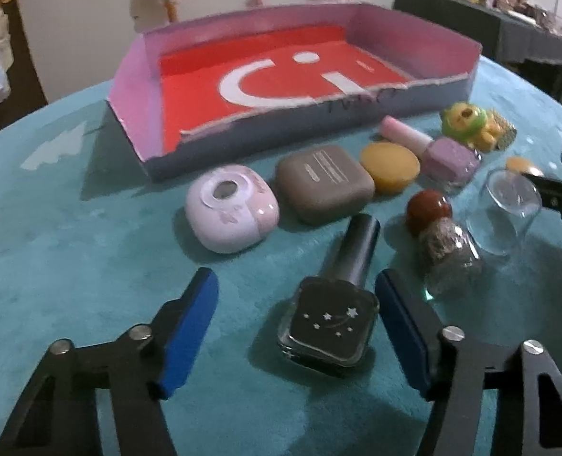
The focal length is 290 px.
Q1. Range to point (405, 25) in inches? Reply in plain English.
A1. Point (405, 25) lies at roughly 10.8 inches from the camera.

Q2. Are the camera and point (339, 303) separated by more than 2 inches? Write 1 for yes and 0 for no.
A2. 1

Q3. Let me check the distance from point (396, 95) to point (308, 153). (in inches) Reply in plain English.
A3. Measured in 3D, the distance from point (396, 95) to point (308, 153) is 3.6 inches.

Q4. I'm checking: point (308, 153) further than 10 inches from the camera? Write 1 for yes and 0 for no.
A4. 0

